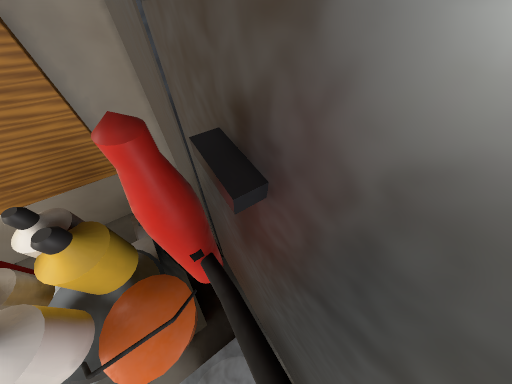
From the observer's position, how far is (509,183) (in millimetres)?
76

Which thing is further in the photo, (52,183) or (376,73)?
(52,183)

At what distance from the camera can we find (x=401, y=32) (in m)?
0.084

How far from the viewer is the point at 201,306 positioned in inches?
65.66

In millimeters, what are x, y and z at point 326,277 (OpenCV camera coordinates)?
(95, 116, 245)

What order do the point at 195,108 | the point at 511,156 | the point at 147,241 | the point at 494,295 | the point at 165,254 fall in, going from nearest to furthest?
1. the point at 511,156
2. the point at 494,295
3. the point at 195,108
4. the point at 147,241
5. the point at 165,254

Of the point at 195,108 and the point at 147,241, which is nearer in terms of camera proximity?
the point at 195,108

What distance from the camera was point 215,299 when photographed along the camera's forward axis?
1705mm

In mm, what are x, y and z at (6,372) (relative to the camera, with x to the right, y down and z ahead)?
(-713, 516, 518)

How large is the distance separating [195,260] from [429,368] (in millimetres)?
361

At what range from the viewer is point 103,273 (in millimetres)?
760

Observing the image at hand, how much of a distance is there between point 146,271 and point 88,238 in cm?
44.9

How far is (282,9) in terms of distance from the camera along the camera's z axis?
5.09 inches

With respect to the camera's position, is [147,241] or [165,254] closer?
[147,241]

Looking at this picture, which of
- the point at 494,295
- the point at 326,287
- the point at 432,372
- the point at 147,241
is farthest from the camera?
the point at 147,241

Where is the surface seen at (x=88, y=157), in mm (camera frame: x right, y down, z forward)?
(-1332, -274, 1441)

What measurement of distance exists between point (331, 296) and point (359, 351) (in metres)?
0.088

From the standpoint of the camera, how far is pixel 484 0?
6.3cm

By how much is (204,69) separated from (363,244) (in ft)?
1.064

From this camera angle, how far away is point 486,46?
0.220 feet

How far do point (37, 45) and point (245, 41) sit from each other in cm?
163.5

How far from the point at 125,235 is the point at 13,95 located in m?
1.458

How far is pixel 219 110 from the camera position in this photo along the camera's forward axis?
30.8 cm
